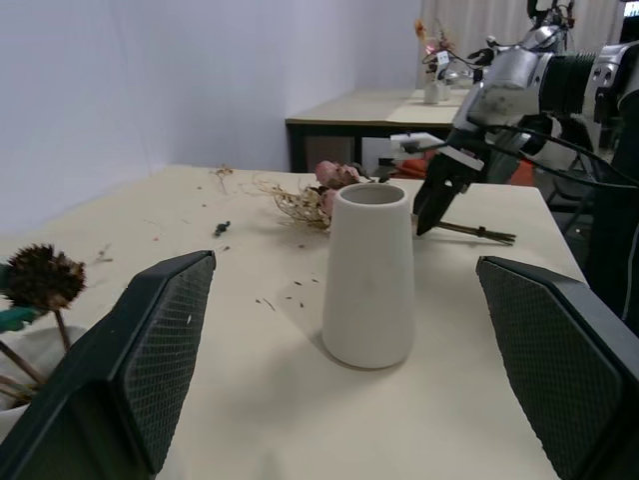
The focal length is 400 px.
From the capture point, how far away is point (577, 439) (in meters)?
0.064

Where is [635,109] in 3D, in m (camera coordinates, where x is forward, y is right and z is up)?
(0.328, 0.267, 0.112)

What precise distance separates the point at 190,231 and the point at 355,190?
33.8cm

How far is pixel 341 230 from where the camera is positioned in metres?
0.278

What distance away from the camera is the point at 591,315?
67mm

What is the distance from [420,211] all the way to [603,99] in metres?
0.206

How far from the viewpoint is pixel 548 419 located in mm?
72

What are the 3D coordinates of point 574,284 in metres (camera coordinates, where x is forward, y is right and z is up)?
(0.076, 0.050, -0.008)

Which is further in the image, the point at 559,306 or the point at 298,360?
the point at 298,360

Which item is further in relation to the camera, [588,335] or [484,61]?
[484,61]

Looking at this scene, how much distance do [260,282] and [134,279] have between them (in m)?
0.356

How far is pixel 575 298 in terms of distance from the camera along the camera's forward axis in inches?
2.80

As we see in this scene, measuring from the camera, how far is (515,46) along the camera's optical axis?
0.394 m

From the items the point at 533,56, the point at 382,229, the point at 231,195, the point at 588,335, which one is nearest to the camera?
the point at 588,335

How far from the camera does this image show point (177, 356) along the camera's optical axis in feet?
0.248

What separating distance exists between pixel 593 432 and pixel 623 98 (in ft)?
1.258

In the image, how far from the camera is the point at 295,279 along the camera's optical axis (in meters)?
0.434

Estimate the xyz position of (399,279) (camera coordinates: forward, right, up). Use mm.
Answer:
(282, 57, -27)

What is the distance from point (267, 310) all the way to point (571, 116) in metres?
0.349

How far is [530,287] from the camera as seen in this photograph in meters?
0.079

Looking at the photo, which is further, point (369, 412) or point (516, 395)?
point (369, 412)

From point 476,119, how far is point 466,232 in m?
0.157

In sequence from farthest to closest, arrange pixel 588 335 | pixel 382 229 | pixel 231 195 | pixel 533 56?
1. pixel 231 195
2. pixel 533 56
3. pixel 382 229
4. pixel 588 335
